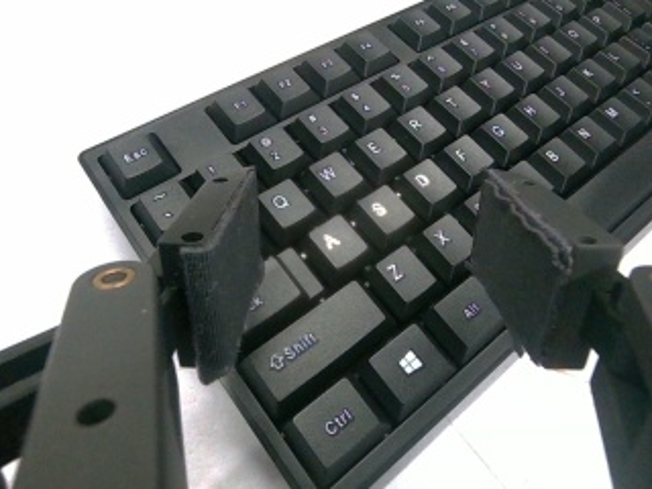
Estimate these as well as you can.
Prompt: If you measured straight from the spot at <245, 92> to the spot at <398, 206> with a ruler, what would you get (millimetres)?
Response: 67 mm

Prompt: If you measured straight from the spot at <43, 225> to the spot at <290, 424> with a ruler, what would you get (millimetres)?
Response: 104 mm

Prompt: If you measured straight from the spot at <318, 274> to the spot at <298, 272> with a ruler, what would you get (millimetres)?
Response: 7 mm

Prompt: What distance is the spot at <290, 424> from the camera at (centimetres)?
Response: 10.6 cm

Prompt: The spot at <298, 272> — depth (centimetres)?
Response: 12.3 cm

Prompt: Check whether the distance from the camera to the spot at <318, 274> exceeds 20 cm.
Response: no

